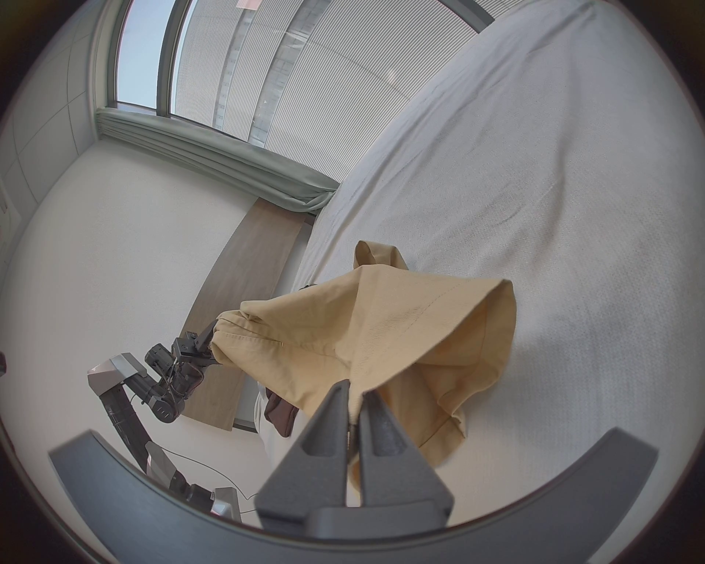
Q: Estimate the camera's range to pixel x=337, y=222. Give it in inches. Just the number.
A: 29.3
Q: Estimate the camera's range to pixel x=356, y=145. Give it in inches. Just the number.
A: 41.6
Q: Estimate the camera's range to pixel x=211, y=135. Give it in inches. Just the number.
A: 34.5
